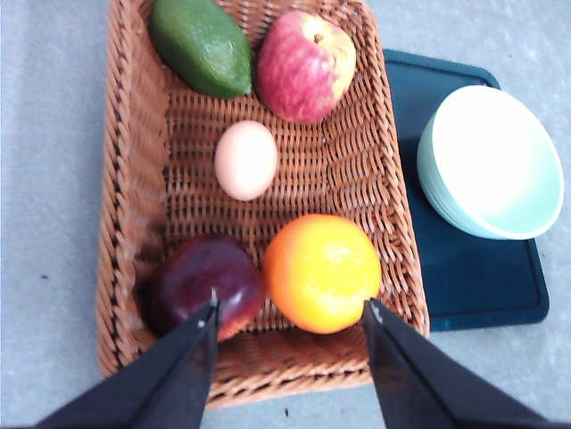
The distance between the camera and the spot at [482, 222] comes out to 12.4 inches.
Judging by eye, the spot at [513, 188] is 15.3 inches from the camera.
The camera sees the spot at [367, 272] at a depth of 9.9 inches.
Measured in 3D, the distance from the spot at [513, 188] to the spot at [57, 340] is 15.4 inches.
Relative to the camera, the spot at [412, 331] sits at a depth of 4.1 inches.
